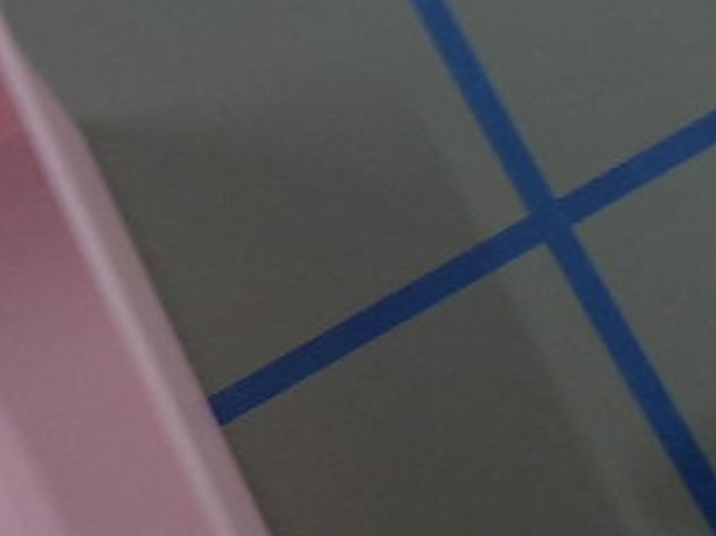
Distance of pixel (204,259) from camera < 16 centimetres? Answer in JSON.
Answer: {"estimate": false}
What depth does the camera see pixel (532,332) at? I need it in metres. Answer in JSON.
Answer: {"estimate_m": 0.316}
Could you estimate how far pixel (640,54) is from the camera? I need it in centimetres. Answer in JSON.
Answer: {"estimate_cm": 32.7}
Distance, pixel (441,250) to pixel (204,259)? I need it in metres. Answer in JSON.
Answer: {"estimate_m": 0.070}
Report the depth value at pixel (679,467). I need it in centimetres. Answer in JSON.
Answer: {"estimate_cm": 30.8}
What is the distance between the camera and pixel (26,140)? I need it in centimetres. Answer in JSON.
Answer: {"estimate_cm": 33.2}
